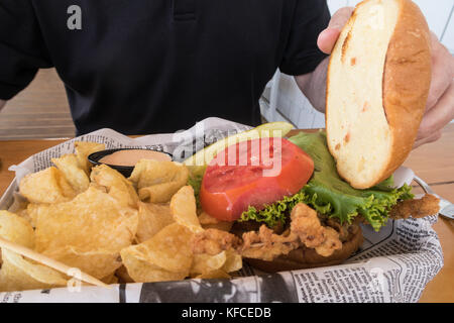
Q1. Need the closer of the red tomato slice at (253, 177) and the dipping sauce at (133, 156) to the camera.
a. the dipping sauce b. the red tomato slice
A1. b

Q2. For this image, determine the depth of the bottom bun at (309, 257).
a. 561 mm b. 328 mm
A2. b

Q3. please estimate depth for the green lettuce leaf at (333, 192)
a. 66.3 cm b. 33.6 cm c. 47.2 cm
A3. b

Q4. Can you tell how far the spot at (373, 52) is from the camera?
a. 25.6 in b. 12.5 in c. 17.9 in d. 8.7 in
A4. b

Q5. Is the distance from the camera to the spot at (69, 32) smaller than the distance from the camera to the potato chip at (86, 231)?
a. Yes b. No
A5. b

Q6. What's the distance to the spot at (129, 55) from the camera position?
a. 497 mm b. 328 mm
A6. a

